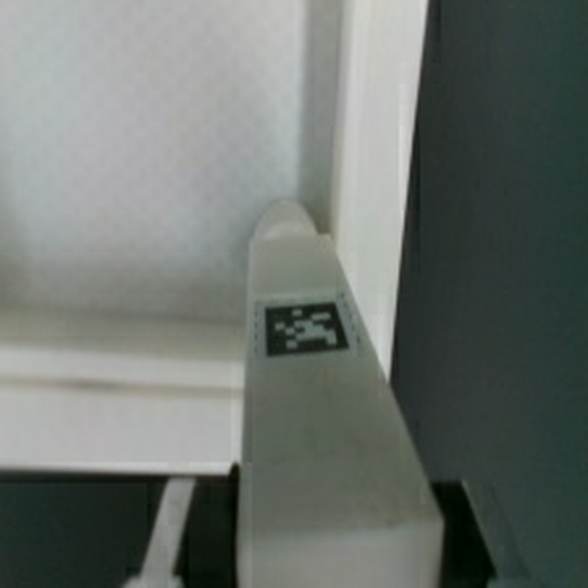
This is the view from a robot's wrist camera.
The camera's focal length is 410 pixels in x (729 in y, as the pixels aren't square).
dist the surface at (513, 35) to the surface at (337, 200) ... 93 mm
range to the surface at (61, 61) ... 175 mm
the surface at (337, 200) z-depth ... 176 mm
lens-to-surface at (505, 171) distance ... 200 mm
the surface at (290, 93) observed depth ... 185 mm
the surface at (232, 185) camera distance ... 190 mm
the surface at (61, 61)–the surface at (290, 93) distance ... 96 mm
